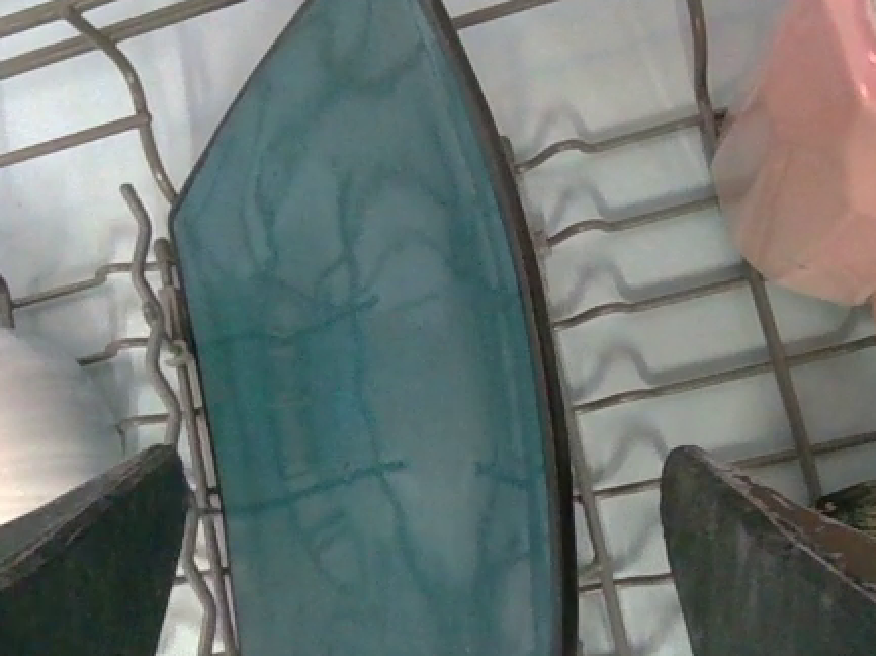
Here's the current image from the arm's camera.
Should you shift left or right to be lined up with the dark teal square plate located at 369,383? Tell me briefly. Answer: Left, no doubt.
How far in front of the end effector tip, along its axis, is the dark teal square plate located at 369,383 in inches? Tell me briefly. Answer: Still 1.5 inches.
